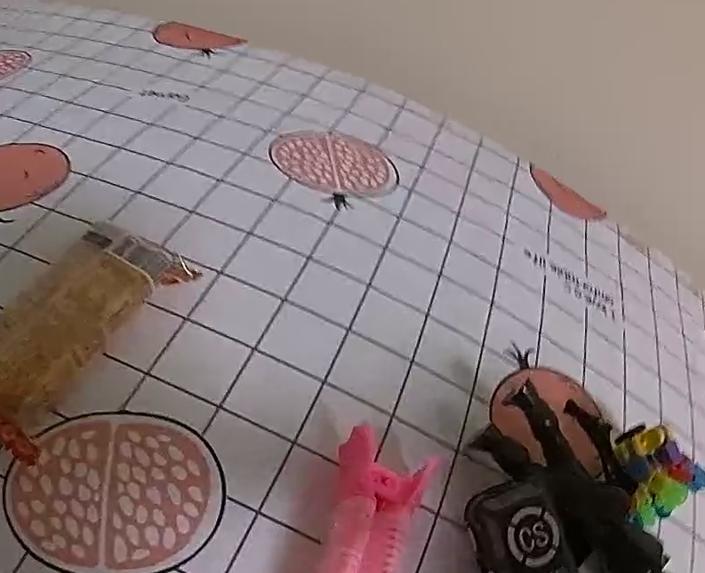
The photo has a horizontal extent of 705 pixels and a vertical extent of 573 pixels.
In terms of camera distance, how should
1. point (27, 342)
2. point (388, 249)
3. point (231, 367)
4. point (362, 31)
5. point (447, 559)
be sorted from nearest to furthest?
point (27, 342), point (447, 559), point (231, 367), point (388, 249), point (362, 31)

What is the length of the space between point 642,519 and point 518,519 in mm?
93

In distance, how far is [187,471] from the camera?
164mm

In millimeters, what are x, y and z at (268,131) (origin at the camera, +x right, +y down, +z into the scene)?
(-45, -92, 308)

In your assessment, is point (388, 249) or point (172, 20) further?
point (172, 20)

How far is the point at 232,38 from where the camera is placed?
1.270 feet

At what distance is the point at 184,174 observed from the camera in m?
0.263

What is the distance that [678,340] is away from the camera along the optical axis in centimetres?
31.5

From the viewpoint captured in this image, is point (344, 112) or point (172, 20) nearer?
point (344, 112)

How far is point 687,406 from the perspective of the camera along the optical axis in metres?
0.277

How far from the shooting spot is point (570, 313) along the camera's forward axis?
0.936ft

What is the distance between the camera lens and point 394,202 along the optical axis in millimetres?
294

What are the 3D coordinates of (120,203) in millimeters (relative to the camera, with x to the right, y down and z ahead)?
(-105, -43, 238)

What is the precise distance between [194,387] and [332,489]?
0.061m

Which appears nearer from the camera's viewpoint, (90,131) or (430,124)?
(90,131)

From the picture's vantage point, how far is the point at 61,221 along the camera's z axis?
0.221 meters

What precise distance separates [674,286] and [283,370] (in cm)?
31.0

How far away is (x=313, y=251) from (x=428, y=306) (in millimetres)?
58

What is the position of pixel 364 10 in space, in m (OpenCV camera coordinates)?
(0.018, -0.212, 0.378)

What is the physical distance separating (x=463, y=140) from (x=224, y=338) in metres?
0.243

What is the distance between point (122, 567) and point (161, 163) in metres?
0.198

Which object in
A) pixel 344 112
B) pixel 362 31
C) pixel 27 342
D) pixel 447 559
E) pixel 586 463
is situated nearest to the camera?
pixel 27 342

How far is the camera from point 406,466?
0.191 meters
